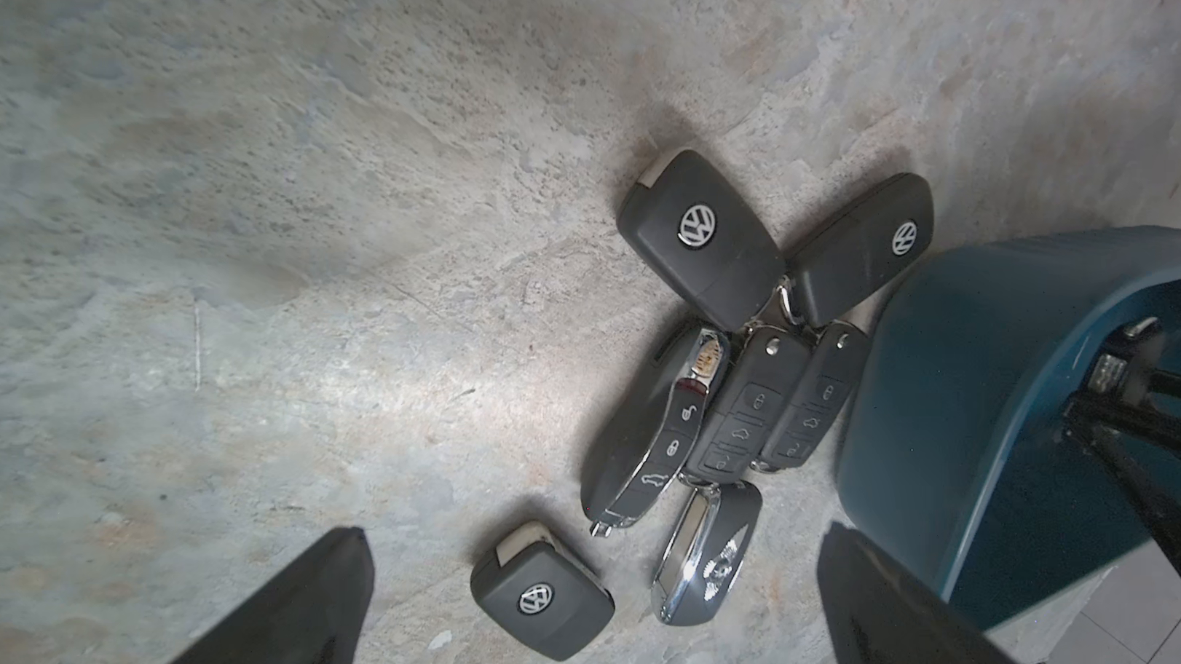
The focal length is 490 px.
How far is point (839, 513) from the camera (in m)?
0.263
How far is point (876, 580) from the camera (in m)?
0.074
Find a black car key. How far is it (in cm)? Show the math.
Location: (686, 221)
Endpoints: (664, 279), (743, 200)
Size in pixels = sqrt((743 - 664)**2 + (279 - 200)**2) = 112 px
Real size ~ 3.3 cm
Distance = focal length * real size / size in pixels = 490 * 3.3 / 112 = 14.4 cm
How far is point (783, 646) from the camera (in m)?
0.288
